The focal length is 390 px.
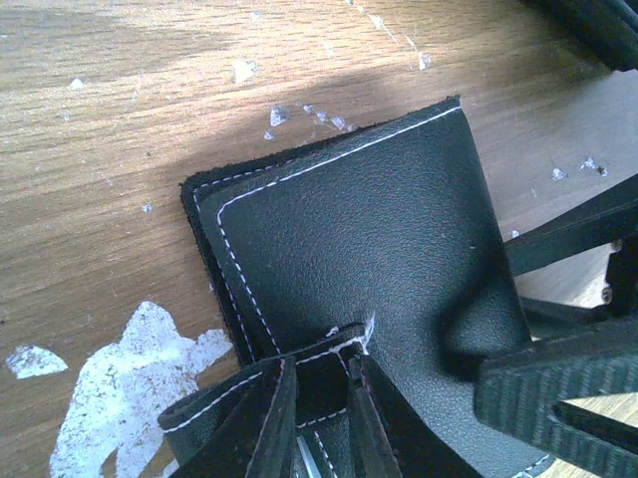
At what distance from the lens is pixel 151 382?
9.4 cm

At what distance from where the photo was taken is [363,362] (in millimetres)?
88

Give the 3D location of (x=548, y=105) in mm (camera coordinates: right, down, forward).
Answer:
(99, -59, 166)

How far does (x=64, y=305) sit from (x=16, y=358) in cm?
1.4

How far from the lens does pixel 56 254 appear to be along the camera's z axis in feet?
0.28

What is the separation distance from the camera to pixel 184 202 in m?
0.10

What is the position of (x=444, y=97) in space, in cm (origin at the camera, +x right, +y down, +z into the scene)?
(4.5, -5.2, 13.9)

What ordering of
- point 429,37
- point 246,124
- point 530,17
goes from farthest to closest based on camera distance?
point 530,17 > point 429,37 > point 246,124

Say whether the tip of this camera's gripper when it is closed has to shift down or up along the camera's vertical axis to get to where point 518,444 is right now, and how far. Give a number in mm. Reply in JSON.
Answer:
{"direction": "down", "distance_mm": 26}

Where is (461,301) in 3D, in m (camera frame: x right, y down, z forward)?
(0.038, 0.015, 0.103)

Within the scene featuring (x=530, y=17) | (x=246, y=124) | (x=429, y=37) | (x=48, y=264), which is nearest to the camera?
(x=48, y=264)

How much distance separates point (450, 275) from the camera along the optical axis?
0.335 feet

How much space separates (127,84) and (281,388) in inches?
3.14

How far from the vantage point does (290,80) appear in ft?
0.37

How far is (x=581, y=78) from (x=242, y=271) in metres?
0.18

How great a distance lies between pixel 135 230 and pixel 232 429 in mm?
55

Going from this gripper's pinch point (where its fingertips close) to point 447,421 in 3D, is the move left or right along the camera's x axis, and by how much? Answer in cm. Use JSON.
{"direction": "right", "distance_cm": 3.4}

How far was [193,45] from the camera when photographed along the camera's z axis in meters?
0.10

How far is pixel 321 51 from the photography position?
4.64 inches

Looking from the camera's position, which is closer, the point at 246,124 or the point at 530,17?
the point at 246,124

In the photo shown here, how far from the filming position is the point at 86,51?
90mm

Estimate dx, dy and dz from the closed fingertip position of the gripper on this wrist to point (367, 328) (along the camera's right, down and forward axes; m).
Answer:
(0.012, -0.013, 0.001)

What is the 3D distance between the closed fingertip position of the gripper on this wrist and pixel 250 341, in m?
0.02

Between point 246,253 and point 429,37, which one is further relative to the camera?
point 429,37

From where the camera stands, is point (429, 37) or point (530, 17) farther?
point (530, 17)

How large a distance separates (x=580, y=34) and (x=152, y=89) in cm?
18.3

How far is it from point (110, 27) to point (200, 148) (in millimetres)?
35
